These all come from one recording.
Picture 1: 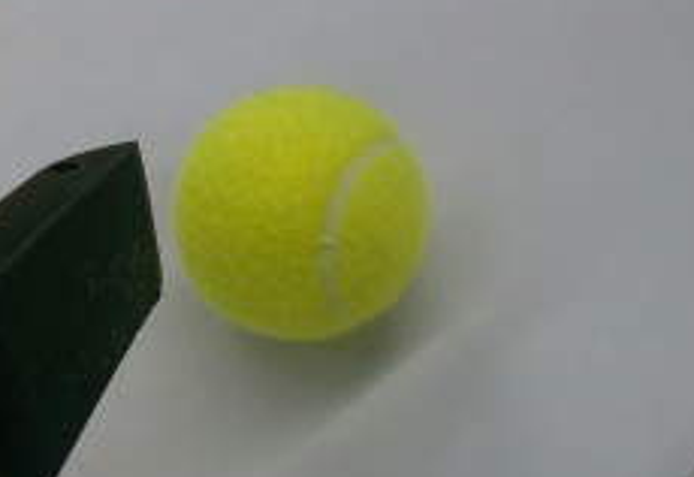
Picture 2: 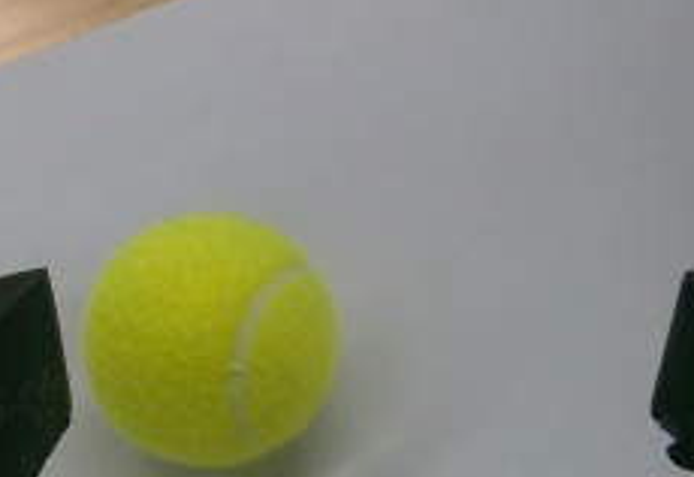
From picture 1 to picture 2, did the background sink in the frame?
Yes.
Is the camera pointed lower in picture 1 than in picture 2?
Yes.
